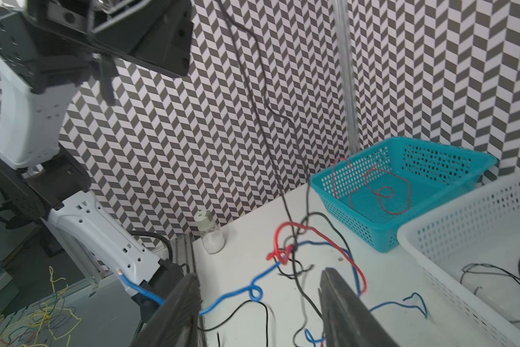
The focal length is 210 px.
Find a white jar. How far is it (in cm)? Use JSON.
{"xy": [212, 235], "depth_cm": 63.8}
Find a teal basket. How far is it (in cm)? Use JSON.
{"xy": [442, 171], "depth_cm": 58.7}
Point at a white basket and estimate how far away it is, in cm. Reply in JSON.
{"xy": [485, 227], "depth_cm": 40.7}
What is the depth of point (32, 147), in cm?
30.3
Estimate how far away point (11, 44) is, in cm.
22.5
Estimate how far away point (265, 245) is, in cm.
63.1
